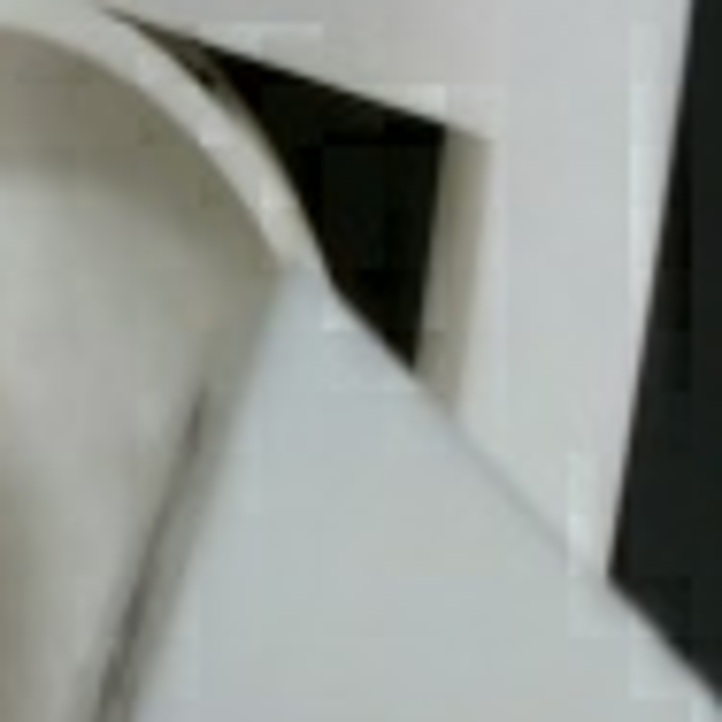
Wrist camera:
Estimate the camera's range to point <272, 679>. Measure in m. I'd say 0.082 m.
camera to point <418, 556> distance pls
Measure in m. 0.082 m, roughly.
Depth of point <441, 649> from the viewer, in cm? 8.3 cm or so.
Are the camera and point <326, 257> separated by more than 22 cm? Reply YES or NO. NO
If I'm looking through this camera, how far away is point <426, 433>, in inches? Close to 3.2 in.
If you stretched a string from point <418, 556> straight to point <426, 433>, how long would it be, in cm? Roughly 0.5 cm.
